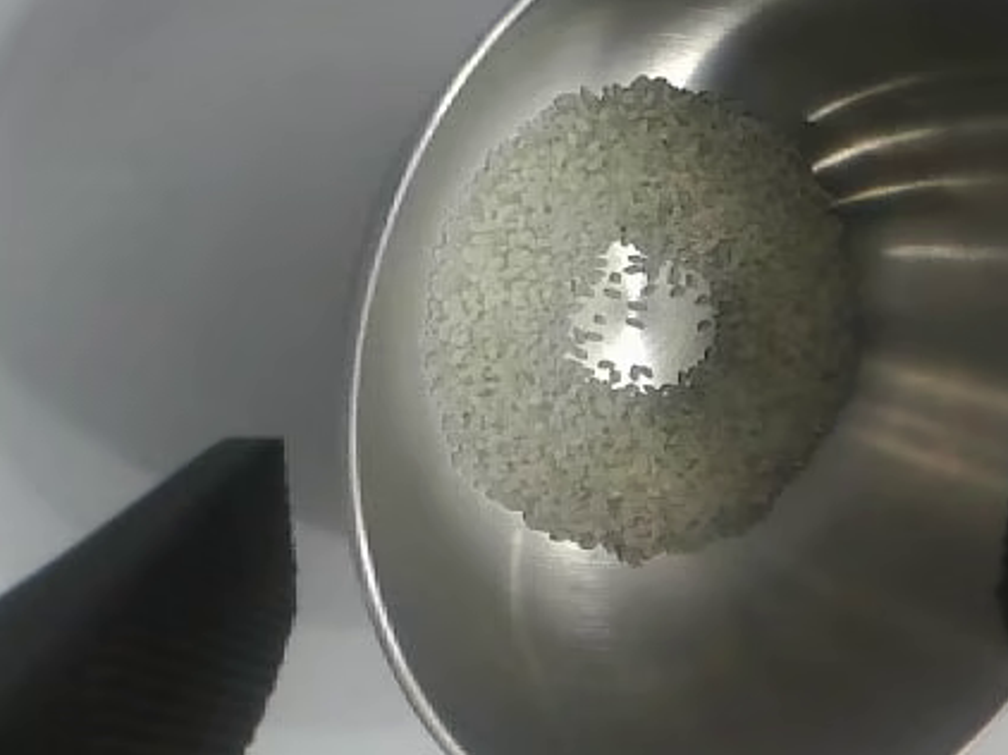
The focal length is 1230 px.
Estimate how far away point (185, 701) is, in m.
0.10
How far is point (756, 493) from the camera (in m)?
0.35
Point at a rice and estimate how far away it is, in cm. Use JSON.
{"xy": [638, 316], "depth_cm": 34.6}
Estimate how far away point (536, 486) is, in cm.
33.6
